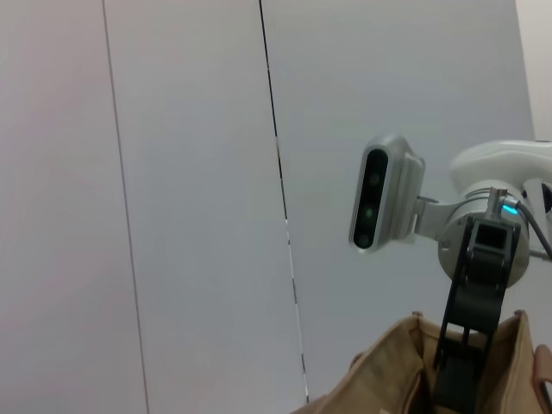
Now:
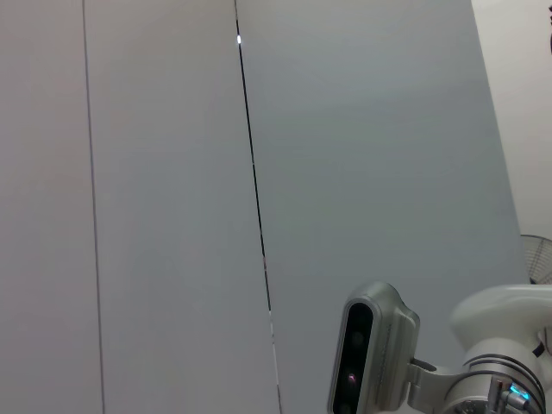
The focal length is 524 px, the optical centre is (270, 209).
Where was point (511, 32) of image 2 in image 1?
out of view
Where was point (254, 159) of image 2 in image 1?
[270, 55]
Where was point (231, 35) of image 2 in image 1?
out of view
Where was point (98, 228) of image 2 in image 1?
[122, 120]
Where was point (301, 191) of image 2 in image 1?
[318, 88]
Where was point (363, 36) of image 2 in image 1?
out of view
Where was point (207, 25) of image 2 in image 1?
out of view
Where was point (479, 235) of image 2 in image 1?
[496, 129]
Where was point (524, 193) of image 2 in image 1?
[548, 95]
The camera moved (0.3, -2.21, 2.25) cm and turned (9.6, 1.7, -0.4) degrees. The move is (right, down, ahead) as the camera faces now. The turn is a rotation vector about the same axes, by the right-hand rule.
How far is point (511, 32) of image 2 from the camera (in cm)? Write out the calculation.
Match in image 1: out of view, so can't triangulate
Depth ≈ 205.2 cm
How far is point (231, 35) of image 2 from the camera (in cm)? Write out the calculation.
Match in image 1: out of view, so can't triangulate
Depth ≈ 98.1 cm
